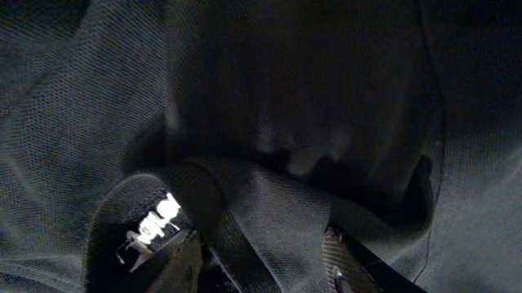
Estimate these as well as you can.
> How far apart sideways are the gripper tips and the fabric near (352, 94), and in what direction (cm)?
right by 3.1
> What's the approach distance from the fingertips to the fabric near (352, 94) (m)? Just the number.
0.018
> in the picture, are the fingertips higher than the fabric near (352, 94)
no
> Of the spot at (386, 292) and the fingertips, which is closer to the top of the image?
the fingertips
